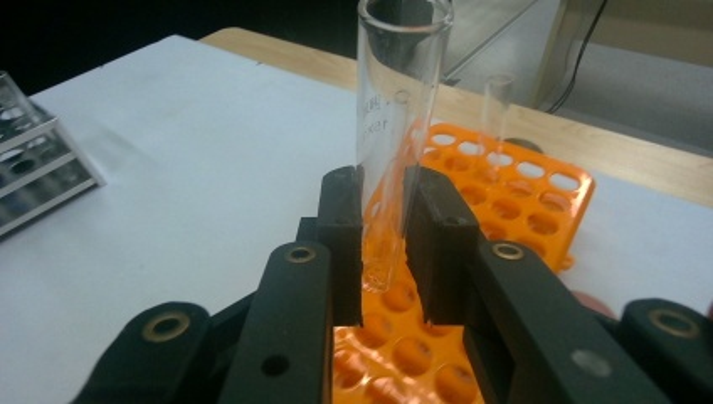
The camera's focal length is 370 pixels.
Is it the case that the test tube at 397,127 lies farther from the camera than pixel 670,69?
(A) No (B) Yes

A

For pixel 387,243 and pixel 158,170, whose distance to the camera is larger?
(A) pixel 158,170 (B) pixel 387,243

A

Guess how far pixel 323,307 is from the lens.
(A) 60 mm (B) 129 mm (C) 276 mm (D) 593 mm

A

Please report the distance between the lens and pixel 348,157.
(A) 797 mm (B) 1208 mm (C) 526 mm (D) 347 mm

D

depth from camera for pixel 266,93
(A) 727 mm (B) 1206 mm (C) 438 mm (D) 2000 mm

C

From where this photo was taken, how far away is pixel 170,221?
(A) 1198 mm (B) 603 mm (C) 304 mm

C

